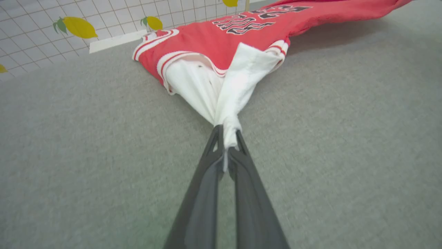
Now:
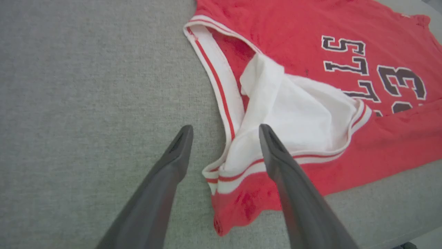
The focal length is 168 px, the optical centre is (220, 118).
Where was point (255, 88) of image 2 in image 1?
moved
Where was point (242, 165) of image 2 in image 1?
moved
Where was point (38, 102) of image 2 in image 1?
out of view
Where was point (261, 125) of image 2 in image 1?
moved
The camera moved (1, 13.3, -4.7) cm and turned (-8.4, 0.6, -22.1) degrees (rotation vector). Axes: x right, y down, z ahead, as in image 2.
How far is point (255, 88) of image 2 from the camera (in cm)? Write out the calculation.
Same point in image 1: it moved, so can't triangulate
Estimated depth ≈ 12.7 cm
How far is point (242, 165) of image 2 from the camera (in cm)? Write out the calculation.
Same point in image 1: it moved, so can't triangulate
Estimated depth ≈ 10.9 cm
